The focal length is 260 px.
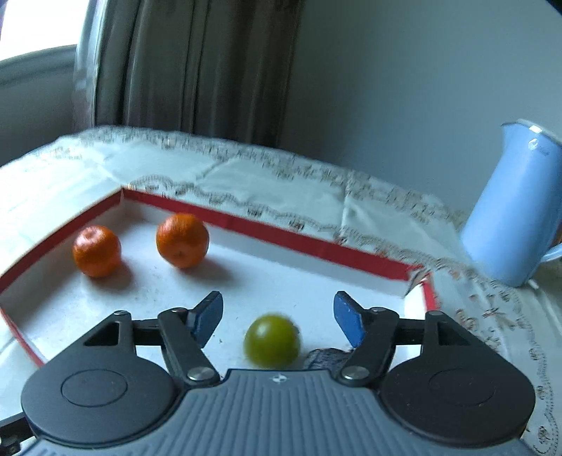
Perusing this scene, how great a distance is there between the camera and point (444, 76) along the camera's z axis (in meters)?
0.70

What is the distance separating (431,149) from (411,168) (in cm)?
11.5

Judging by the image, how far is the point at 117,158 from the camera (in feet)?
1.27

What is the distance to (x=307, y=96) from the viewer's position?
105.1 centimetres

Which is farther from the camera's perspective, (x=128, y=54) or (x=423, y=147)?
(x=423, y=147)

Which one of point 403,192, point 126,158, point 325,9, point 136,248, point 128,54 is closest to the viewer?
point 136,248

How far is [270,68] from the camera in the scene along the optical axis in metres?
1.01

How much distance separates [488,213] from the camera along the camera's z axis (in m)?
0.29

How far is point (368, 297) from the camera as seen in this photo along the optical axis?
0.21 meters

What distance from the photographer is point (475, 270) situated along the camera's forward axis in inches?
11.36

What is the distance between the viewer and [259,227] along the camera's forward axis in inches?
9.07

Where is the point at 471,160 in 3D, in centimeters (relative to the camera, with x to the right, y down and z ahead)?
(73.0, -27.5, 76.7)

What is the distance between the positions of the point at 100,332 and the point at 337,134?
1.12 metres

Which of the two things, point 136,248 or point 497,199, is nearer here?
point 136,248

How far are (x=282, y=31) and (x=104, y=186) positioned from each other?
107.9 cm

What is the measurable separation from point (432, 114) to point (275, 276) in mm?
956

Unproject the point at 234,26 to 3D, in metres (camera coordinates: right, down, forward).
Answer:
(-0.161, -0.753, 0.728)

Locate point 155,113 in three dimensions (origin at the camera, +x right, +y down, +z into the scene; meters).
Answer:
(-0.388, -0.379, 0.700)

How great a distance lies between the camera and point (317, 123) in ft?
3.53

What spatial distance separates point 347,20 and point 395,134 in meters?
0.55

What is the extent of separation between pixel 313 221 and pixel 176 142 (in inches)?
13.91

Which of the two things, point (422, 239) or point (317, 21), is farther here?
point (317, 21)

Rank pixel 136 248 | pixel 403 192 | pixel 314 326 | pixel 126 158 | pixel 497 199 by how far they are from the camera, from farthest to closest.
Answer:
pixel 403 192, pixel 126 158, pixel 497 199, pixel 136 248, pixel 314 326
